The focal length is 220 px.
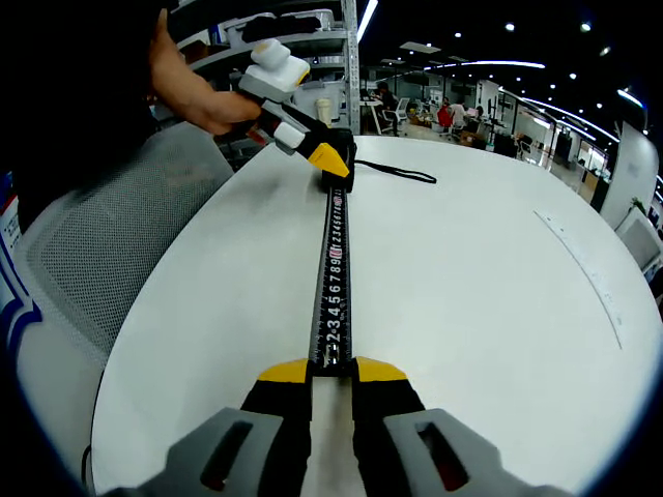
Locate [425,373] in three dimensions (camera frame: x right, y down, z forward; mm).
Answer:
(58, 76, 118)

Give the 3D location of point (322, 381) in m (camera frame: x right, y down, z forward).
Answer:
(-0.007, 0.076, 0.116)

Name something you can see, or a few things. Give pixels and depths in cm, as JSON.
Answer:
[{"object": "extended blade", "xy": [335, 259], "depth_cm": 18.2}]

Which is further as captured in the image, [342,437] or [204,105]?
[204,105]

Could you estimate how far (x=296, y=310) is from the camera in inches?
6.30

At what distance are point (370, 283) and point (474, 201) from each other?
0.242 m

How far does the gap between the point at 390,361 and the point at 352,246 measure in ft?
0.382

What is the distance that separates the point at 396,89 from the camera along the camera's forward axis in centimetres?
415.9

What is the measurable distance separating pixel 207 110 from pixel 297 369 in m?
0.282

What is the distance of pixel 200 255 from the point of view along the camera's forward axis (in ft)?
0.695

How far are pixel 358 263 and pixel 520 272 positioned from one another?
180mm

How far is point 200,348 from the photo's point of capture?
0.132m

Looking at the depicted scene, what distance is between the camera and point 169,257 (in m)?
0.212

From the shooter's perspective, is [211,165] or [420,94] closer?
[211,165]

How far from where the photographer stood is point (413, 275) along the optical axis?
181 mm

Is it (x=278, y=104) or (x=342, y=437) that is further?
(x=278, y=104)

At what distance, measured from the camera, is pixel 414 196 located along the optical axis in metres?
0.291

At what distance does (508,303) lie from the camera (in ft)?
0.486
